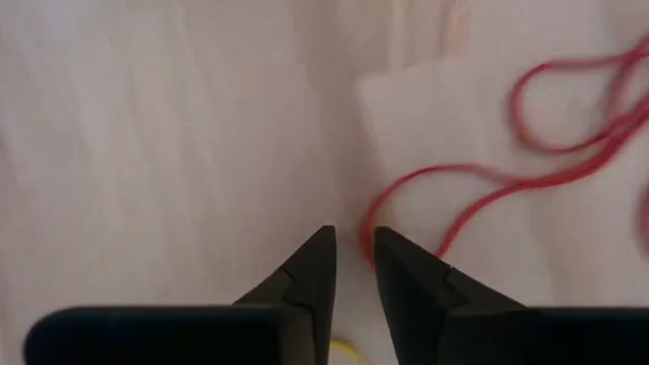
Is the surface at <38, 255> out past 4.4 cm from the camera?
yes
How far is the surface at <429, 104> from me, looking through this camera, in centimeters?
11.4
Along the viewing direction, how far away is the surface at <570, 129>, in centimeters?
11.5
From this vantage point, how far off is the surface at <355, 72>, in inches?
4.5
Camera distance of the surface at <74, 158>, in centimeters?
11.1
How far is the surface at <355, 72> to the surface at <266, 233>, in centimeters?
6.3
